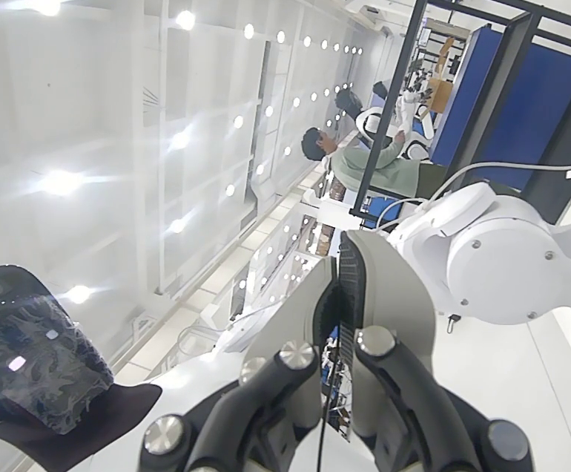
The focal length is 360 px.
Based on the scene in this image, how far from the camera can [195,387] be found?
466 millimetres

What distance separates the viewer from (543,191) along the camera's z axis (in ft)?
4.402

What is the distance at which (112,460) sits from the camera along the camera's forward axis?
40.1cm

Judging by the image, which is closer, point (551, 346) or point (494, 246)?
point (494, 246)

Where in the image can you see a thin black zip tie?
(320, 447)

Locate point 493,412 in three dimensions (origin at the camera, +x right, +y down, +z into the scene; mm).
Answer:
(1180, 996, 1787)

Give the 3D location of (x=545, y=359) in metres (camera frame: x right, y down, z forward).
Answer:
(1.267, 0.598, 1.522)

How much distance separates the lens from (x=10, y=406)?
1.321ft

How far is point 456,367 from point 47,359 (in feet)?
9.215

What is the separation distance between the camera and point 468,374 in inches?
90.49

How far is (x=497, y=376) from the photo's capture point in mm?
1890

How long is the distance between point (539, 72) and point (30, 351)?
185.4cm

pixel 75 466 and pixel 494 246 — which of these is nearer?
pixel 494 246

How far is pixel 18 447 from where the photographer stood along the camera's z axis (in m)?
0.441

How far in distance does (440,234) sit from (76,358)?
469mm

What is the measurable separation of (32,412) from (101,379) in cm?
8.6

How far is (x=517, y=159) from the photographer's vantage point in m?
1.520
